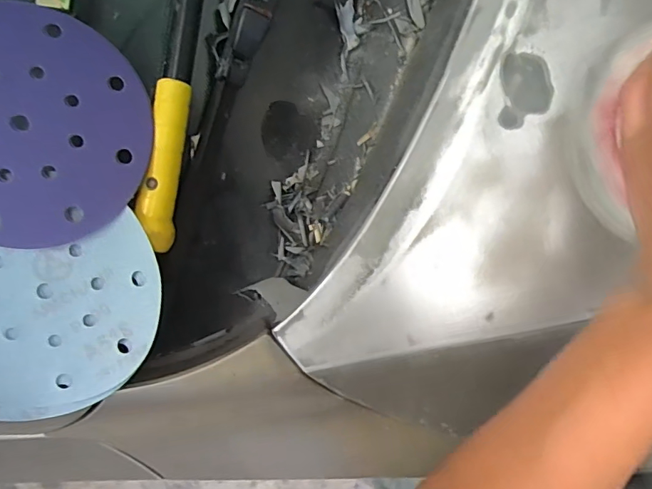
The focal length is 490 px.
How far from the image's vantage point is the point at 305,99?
1.204 feet

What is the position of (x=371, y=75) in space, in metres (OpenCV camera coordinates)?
(0.035, -0.133, 0.384)

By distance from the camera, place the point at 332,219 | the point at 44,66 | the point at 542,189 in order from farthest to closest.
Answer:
the point at 332,219, the point at 542,189, the point at 44,66

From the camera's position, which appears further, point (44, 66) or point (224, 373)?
point (224, 373)

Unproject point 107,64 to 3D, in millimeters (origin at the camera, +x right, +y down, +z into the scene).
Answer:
(-135, -111, 289)

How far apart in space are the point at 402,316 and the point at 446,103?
141 mm

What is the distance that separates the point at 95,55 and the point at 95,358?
19.0 centimetres

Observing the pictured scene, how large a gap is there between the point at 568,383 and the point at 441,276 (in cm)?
10.3

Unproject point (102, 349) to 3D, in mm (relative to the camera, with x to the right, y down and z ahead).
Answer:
(-143, 67, 302)

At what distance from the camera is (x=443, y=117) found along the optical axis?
1.050ft

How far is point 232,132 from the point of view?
34.6 cm

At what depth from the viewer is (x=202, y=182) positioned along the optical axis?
33.0cm

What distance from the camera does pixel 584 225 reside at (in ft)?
1.039

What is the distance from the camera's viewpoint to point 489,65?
0.316m

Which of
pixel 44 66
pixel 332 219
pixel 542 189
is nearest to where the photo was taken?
pixel 44 66

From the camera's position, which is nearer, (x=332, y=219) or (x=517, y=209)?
(x=517, y=209)

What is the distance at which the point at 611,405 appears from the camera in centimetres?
22.3

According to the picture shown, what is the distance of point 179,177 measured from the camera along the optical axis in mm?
314

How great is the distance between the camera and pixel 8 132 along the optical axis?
0.269m

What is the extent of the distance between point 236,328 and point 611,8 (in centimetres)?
32.4

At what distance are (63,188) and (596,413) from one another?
30.2 cm

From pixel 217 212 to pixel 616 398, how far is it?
0.823 feet

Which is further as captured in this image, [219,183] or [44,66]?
[219,183]
